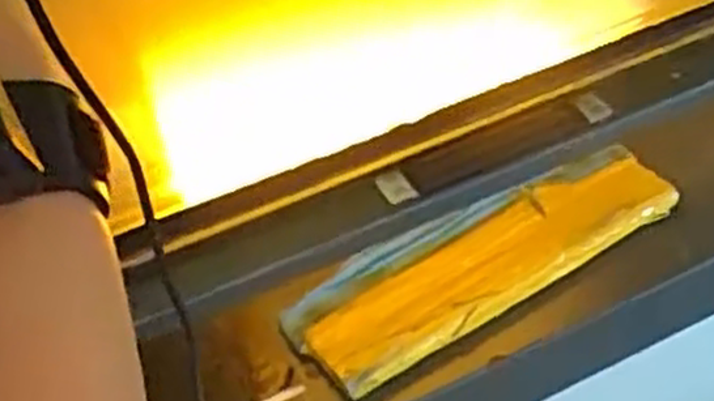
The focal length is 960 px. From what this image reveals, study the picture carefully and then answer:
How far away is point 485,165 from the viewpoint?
0.722 metres

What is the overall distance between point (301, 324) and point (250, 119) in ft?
1.920

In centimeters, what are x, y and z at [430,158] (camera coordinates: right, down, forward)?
(5.6, -3.1, 72.3)

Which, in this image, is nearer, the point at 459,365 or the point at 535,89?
the point at 535,89

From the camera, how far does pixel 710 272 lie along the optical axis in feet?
3.035

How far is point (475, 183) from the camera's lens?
0.701m

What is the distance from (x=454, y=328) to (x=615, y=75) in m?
0.273

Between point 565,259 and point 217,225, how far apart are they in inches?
14.16

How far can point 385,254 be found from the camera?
3.022 ft

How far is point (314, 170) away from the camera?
71.4 cm

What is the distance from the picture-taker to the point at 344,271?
914 millimetres

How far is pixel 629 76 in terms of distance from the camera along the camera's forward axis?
0.773m

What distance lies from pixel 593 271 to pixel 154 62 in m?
0.723

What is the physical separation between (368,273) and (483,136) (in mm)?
228

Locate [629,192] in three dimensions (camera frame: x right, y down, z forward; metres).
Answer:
(0.271, -0.008, 0.935)

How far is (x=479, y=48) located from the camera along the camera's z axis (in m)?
1.426

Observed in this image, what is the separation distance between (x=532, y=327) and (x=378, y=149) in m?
0.268

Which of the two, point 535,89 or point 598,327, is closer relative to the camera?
point 535,89

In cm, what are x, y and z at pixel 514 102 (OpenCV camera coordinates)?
(12.4, -7.7, 74.9)

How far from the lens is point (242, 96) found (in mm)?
1423
